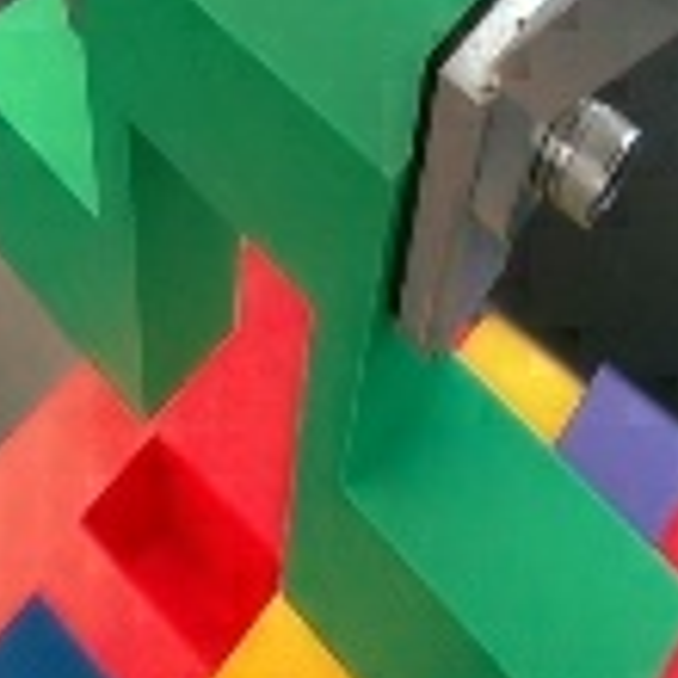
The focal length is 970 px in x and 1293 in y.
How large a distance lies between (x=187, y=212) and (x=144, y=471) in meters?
0.133

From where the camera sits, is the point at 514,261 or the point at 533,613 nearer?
the point at 533,613

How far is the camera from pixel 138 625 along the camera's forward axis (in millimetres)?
268

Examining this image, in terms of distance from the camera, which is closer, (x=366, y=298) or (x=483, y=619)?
(x=366, y=298)

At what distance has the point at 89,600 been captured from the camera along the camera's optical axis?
270 millimetres

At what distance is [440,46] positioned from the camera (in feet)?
0.376

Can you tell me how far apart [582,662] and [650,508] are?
0.098 meters

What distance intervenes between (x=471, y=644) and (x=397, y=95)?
0.222ft

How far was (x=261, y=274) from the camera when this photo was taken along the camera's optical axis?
34.0 centimetres

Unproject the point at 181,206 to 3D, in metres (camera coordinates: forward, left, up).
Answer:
(0.185, 0.031, 0.019)

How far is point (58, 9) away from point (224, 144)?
8.9 cm

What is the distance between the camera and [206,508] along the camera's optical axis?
30.4 cm

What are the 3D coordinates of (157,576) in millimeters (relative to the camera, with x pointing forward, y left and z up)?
(325, 62, -61)

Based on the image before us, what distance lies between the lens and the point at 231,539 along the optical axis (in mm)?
302

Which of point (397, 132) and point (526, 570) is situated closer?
point (397, 132)

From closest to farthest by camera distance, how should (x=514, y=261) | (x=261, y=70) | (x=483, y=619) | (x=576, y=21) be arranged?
(x=576, y=21) → (x=261, y=70) → (x=483, y=619) → (x=514, y=261)

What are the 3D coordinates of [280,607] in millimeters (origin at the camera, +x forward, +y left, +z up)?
(247, 15, -52)

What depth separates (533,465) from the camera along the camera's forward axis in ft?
0.555

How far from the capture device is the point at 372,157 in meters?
0.120

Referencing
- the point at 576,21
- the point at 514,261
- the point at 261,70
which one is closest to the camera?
the point at 576,21

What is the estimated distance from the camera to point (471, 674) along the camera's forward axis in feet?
0.522

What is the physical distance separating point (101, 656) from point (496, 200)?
188mm

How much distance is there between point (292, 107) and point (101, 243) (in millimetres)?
75
